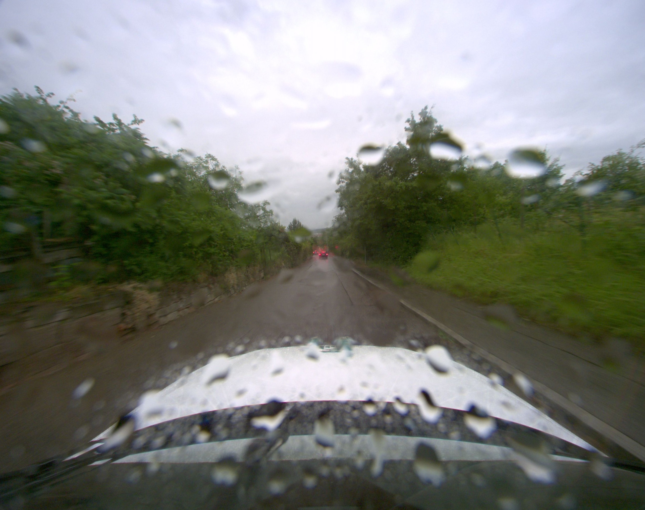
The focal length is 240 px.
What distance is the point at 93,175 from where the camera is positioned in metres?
4.24

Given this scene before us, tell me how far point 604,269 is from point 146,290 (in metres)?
7.82

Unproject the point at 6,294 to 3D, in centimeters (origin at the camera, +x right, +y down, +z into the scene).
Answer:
(-390, 50, 294)

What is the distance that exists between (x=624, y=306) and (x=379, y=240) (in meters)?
13.0

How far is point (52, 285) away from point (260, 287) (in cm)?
673

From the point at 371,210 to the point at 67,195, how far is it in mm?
13125

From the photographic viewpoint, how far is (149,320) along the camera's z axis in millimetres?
4554

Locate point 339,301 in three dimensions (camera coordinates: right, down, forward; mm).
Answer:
(360, 1407, 7202)

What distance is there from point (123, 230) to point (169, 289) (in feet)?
5.38

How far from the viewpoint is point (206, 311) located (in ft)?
19.7

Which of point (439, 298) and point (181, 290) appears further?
point (439, 298)

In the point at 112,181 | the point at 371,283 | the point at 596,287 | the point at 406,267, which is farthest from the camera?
the point at 406,267

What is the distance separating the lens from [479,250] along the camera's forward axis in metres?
7.10

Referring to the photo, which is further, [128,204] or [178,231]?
[178,231]

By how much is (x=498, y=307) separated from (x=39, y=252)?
7852 millimetres

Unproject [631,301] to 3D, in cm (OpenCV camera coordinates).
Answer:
(398, 62, 315)

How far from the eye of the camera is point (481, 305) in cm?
555

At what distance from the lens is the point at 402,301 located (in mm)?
6588

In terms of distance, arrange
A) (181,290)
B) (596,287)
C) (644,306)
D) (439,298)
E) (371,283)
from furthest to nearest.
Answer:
(371,283), (439,298), (181,290), (596,287), (644,306)

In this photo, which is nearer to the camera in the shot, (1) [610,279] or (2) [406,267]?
(1) [610,279]

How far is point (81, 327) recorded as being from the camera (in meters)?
3.36

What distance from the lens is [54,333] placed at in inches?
119

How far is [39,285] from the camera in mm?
3340
